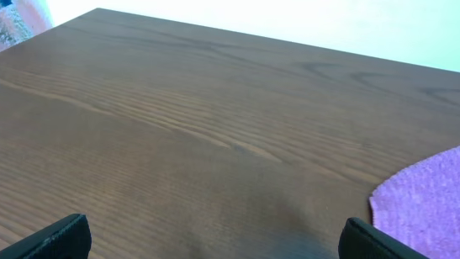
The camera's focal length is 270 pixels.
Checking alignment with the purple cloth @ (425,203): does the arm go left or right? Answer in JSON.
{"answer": "right"}
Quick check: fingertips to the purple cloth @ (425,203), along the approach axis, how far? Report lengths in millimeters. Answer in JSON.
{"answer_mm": 148}
